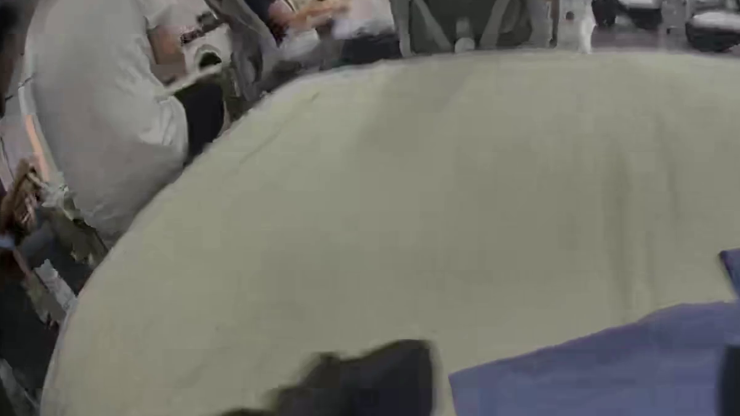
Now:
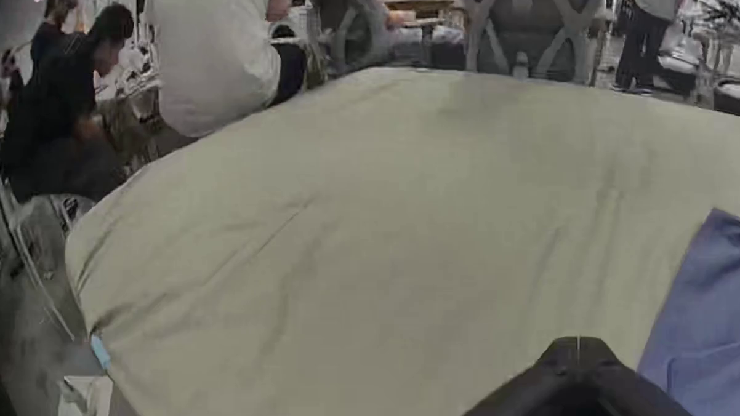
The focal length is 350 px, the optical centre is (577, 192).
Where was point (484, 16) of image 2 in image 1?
out of view
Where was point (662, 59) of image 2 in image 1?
out of view
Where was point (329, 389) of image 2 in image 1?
out of view
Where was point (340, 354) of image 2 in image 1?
out of view
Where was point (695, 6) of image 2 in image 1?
out of view
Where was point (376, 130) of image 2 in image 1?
[276, 196]
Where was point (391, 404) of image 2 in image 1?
out of view
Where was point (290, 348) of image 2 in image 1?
out of view
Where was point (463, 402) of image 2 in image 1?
out of view
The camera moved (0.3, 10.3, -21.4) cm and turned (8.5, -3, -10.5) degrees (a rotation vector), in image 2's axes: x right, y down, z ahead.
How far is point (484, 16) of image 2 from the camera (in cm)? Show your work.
Match in image 1: out of view, so can't triangulate
Estimated depth ≈ 104.8 cm
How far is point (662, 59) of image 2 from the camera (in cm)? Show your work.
Match in image 1: out of view, so can't triangulate
Estimated depth ≈ 352.1 cm
